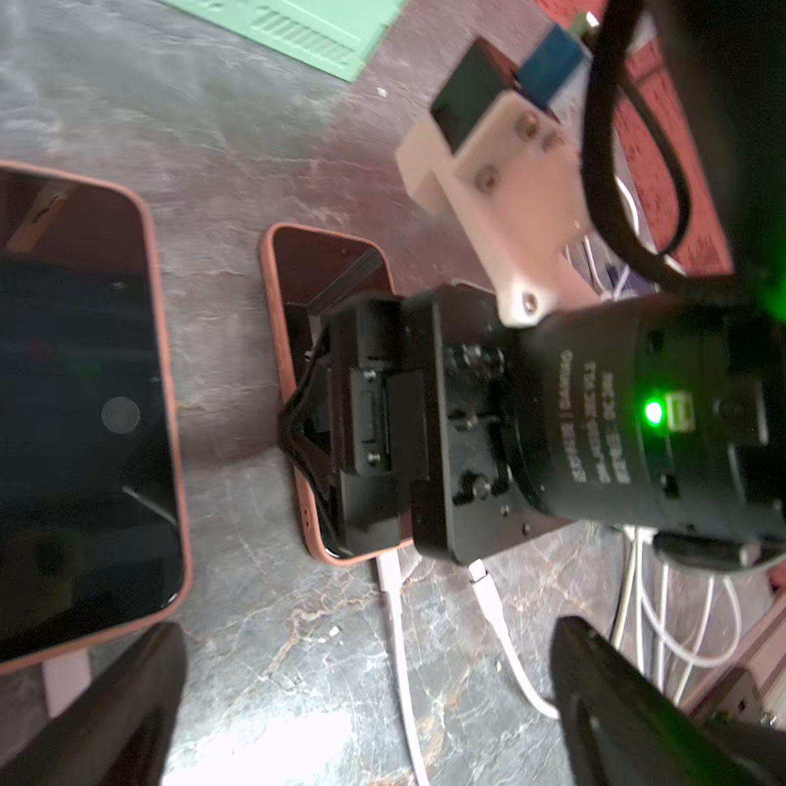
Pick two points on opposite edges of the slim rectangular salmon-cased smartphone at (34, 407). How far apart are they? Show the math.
Actual size: about 15.1 cm
Edge pixels: (34, 168), (34, 662)
Size in the image = 662 - 168 = 494 px
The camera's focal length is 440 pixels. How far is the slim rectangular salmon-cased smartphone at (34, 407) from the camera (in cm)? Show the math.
Depth = focal length * actual size / size in the image = 440 * 15.1 / 494 = 13.4 cm
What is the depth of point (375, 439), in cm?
12.2
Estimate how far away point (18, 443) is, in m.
0.13
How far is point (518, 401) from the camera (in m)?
0.12
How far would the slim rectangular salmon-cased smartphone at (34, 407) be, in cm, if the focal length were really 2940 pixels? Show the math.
Depth = focal length * actual size / size in the image = 2940 * 15.1 / 494 = 89.9 cm
